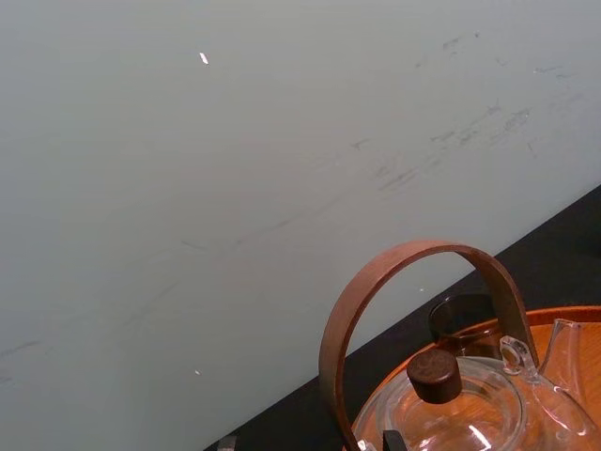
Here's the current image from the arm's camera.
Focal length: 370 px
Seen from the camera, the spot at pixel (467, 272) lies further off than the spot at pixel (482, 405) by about 29cm.
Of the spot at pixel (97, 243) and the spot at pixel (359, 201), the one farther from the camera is the spot at pixel (359, 201).
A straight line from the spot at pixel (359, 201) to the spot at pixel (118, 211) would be 24cm long.
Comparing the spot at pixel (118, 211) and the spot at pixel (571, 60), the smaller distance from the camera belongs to the spot at pixel (118, 211).
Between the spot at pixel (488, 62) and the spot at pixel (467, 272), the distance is 25cm.
